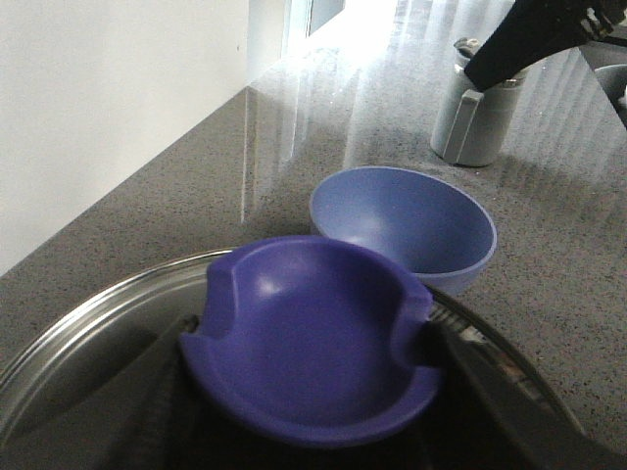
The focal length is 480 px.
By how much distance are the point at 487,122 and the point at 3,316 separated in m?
0.507

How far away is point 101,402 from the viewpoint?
0.076 meters

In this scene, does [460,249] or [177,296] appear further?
[460,249]

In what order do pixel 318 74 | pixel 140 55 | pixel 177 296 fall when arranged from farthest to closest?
pixel 318 74
pixel 140 55
pixel 177 296

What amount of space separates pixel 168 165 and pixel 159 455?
1.522 feet

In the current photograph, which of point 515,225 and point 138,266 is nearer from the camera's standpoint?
point 138,266

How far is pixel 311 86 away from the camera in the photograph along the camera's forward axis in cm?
76.6

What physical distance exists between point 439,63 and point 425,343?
36.30 inches

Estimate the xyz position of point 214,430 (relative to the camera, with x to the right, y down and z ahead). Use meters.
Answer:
(-0.022, 0.048, 0.108)

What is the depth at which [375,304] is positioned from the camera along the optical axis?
0.405 ft

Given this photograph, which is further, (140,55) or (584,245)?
(584,245)

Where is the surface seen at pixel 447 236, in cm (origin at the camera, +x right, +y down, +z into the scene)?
(11.6, 1.8, 42.3)

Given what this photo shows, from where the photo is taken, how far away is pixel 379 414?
92 millimetres

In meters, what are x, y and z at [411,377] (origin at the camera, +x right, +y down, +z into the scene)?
(0.020, 0.033, 0.100)

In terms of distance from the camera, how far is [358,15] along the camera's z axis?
3.881 ft

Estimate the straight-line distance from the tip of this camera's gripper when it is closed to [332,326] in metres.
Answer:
0.008

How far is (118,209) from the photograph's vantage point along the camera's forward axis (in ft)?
1.469

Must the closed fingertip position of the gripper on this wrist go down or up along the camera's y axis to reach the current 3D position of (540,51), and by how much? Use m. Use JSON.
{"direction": "up", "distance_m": 0.143}

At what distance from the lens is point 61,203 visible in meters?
0.408

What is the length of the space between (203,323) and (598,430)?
0.325 m

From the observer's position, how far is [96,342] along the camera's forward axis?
6.30 inches

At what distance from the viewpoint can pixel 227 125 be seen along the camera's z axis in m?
0.614

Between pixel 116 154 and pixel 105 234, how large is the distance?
3.57 inches

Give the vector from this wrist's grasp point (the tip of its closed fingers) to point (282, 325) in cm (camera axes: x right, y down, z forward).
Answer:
(-0.7, -0.6, 0.2)

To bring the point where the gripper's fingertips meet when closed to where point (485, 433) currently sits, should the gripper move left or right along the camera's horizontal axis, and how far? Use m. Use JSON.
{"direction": "right", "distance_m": 0.028}

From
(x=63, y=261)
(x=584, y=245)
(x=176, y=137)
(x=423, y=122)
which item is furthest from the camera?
(x=423, y=122)

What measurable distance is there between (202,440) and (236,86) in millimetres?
648
